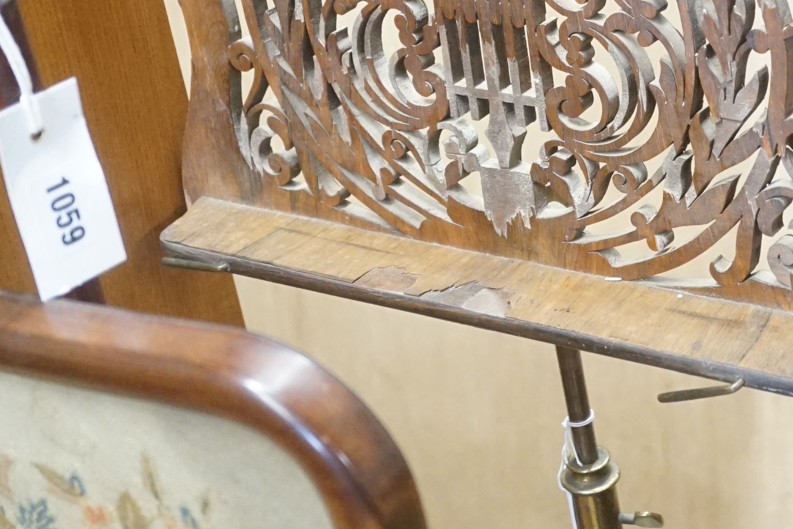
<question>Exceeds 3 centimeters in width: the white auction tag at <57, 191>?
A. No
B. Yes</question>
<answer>B</answer>
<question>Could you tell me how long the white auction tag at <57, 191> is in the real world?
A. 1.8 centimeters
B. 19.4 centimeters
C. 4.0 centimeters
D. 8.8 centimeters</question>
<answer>D</answer>
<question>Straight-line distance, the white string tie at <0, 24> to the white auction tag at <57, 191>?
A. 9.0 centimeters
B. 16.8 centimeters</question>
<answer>A</answer>
